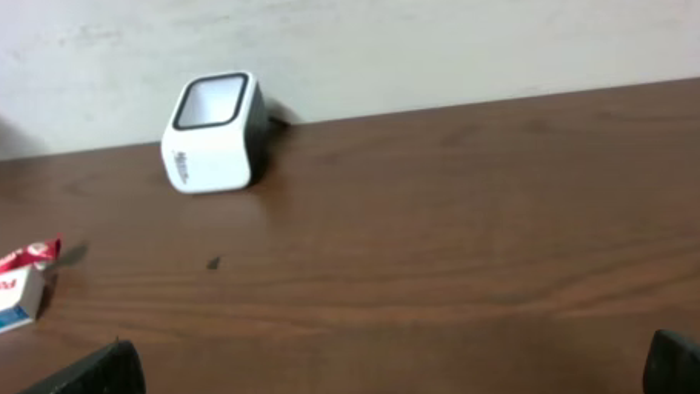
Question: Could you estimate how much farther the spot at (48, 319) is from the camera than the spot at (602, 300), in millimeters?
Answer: Approximately 97 mm.

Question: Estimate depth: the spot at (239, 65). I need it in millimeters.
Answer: Approximately 607 mm.

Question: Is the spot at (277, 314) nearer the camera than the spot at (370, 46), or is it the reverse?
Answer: The spot at (277, 314).

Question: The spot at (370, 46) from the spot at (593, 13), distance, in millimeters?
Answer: Approximately 247 mm.

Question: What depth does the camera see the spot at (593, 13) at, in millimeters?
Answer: Approximately 521 mm.

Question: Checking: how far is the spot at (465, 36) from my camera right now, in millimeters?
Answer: Approximately 553 mm.

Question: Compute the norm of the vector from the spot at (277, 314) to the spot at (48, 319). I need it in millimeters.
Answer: Approximately 189 mm.

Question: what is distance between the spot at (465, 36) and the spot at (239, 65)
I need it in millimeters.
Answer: Approximately 268 mm.

